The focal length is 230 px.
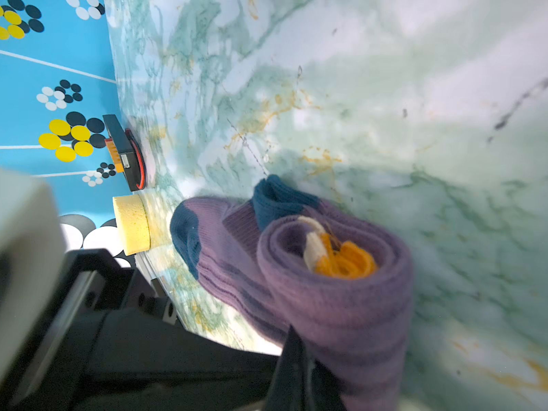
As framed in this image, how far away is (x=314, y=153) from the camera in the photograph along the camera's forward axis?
0.097 m

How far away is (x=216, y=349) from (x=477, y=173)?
10.5cm

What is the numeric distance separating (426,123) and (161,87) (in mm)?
263

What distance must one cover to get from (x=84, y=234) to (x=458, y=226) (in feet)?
2.248

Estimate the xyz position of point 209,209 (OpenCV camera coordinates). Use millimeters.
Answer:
(-47, 3, 179)

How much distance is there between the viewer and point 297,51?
0.095 meters

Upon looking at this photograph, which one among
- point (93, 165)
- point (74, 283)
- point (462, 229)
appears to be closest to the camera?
point (462, 229)

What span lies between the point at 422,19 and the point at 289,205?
0.073 metres

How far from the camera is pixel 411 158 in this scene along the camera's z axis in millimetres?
67

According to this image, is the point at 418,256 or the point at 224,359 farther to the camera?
the point at 224,359

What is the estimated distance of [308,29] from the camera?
89mm

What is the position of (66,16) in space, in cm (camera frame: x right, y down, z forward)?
(-36.7, -31.5, 44.8)

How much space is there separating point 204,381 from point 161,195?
279mm

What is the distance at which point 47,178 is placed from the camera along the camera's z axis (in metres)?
0.497

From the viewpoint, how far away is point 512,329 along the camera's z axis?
0.054 metres

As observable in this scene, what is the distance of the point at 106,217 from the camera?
57.5 cm

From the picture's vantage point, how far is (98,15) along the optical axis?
46.6 centimetres

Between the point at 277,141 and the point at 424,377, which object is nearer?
the point at 424,377

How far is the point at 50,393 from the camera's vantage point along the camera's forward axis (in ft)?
0.258

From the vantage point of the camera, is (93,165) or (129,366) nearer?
(129,366)

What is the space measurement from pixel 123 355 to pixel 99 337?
0.010 meters

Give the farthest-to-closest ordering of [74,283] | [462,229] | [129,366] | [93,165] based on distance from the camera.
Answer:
[93,165]
[74,283]
[129,366]
[462,229]

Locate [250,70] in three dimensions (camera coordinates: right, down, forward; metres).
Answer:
(-0.012, -0.068, 0.123)
